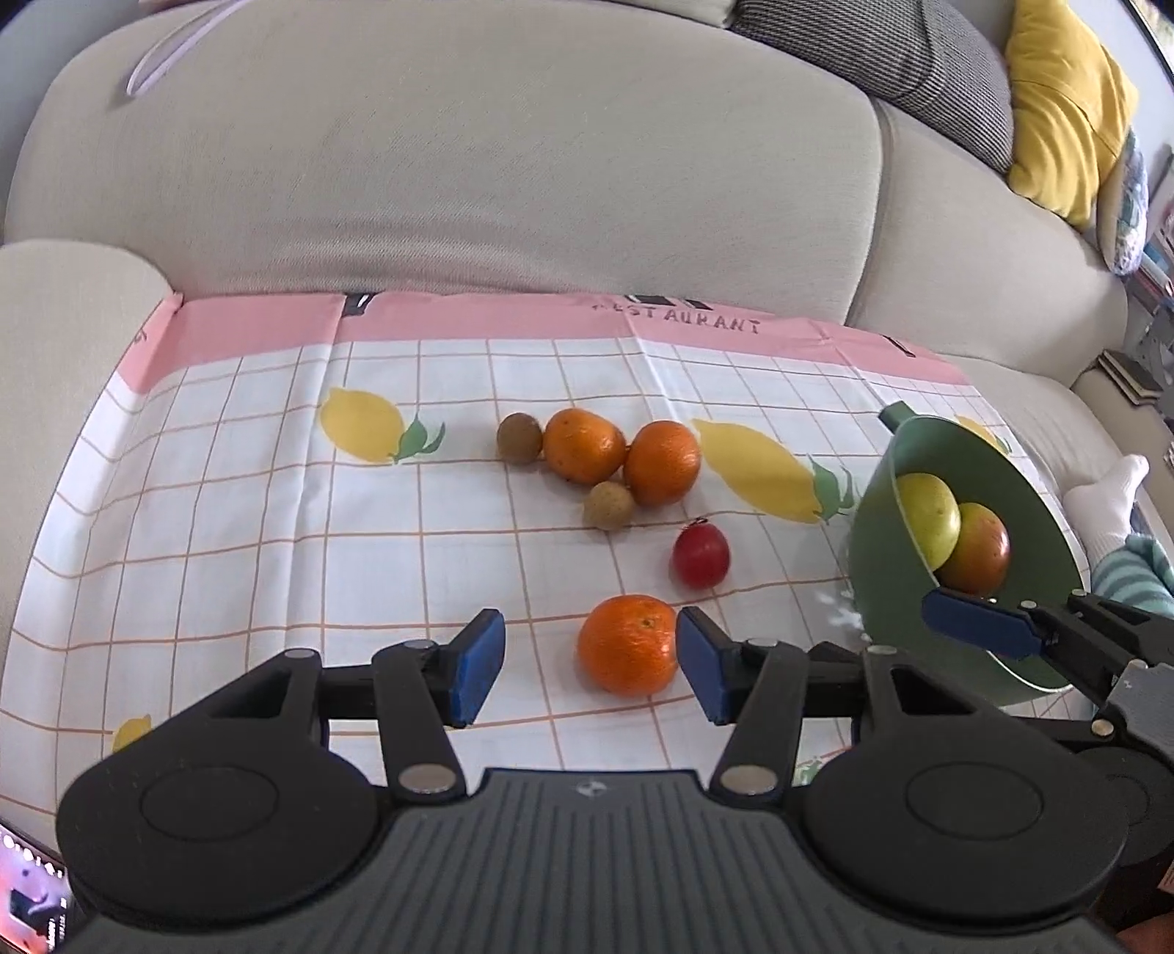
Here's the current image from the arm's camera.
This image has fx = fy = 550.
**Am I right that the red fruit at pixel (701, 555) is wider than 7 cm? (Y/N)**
N

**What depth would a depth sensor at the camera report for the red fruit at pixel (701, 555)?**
27.7 cm

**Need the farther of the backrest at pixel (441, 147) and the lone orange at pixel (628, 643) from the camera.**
the backrest

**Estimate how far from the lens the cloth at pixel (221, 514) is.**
25.7 cm

